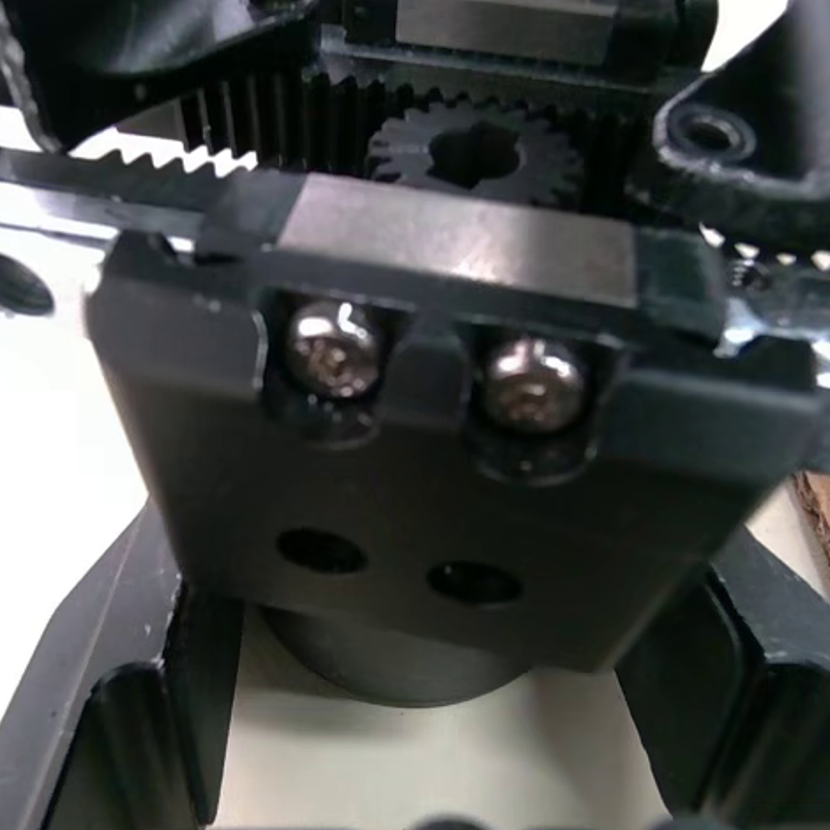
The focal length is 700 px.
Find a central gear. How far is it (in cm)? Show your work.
Position in the image: (490, 152)
Opposite edges: (376, 132), (583, 166)
Apparent size = sqrt((583 - 376)^2 + (166 - 132)^2) = 210 px
True size: about 1.6 cm
Distance from the camera = focal length * true size / apparent size = 700 * 1.6 / 210 = 5.3 cm
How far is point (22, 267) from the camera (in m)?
0.054
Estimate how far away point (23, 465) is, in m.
0.098
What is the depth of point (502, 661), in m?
0.075
